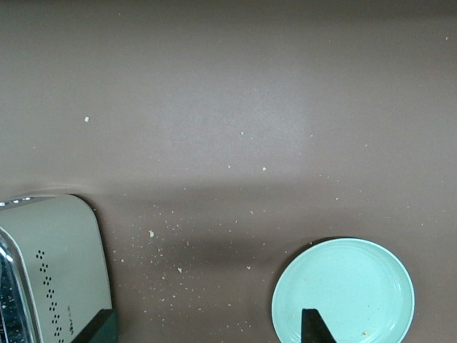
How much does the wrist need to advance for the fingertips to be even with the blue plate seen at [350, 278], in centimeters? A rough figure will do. About 28cm.
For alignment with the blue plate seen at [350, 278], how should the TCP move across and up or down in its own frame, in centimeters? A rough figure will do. Go 18cm to the right and 8cm down.
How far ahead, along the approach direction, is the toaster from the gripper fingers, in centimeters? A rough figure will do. The toaster is 12cm ahead.
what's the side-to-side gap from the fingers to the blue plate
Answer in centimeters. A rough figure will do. Roughly 18cm to the right for the blue plate.
